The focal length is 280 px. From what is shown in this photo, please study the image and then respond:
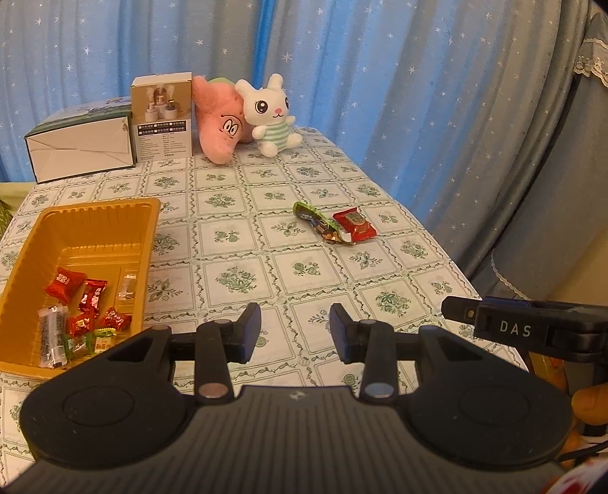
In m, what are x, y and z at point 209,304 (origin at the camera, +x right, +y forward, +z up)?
(-0.109, 0.338, -0.080)

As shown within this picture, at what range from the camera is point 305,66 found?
0.708m

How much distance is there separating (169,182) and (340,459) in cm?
56.5

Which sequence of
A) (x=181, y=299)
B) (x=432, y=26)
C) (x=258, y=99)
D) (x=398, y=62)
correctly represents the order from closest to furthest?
1. (x=181, y=299)
2. (x=258, y=99)
3. (x=432, y=26)
4. (x=398, y=62)

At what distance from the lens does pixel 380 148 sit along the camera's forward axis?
37.62 inches

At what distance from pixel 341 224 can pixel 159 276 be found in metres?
0.303

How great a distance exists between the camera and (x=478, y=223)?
3.635ft

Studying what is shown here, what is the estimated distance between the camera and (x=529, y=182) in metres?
0.926

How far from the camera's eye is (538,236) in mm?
856

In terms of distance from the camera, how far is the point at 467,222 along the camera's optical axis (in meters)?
1.128

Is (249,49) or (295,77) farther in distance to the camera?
(295,77)

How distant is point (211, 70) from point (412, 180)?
2.832 ft

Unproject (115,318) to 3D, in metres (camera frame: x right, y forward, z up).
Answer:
(-0.211, 0.272, -0.091)

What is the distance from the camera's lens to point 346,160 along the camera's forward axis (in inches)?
26.87

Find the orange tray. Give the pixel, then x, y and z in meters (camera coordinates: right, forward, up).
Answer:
(149, 243), at (-0.176, 0.309, -0.004)

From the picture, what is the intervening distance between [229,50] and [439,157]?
0.883m

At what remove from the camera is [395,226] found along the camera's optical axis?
1.697 ft

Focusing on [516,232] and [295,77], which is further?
[516,232]
